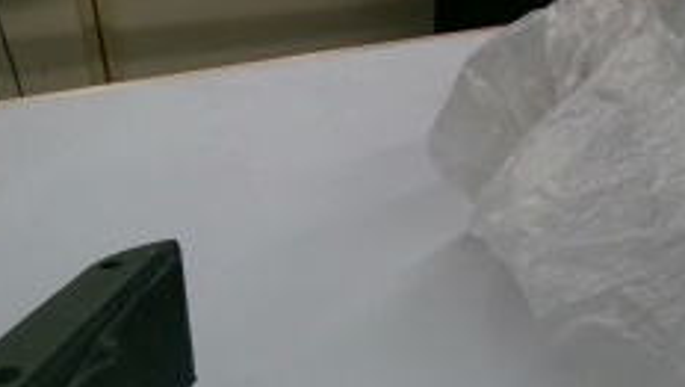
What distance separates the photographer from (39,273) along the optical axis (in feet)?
0.924

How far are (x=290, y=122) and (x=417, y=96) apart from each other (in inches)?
4.17

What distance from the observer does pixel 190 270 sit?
0.934 feet

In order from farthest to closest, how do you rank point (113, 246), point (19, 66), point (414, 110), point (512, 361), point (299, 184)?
point (19, 66) → point (414, 110) → point (299, 184) → point (113, 246) → point (512, 361)

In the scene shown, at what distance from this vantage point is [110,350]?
0.078 meters

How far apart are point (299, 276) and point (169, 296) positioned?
0.618 ft

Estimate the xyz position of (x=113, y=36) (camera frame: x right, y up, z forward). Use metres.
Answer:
(-0.522, 0.359, 1.548)

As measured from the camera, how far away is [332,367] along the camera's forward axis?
23.2cm

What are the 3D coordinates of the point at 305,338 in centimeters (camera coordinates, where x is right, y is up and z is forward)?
(-1.4, -5.6, 24.6)

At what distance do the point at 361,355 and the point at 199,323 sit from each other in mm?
66

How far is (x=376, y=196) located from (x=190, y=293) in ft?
0.386

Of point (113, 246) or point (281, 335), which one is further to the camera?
point (113, 246)

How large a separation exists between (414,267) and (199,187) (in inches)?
5.12

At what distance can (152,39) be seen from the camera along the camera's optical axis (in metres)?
1.598

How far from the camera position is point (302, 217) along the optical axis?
0.324 metres

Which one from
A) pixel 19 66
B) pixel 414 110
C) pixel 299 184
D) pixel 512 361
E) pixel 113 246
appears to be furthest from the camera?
pixel 19 66

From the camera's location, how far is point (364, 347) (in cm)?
24.2

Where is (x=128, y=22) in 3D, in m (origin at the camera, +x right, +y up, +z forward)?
(-0.489, 0.394, 1.551)

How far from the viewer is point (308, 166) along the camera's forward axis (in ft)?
1.226

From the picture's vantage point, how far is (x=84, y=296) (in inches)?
3.26

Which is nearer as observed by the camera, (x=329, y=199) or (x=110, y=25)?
(x=329, y=199)

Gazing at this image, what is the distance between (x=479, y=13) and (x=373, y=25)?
418 mm

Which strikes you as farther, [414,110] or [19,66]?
[19,66]
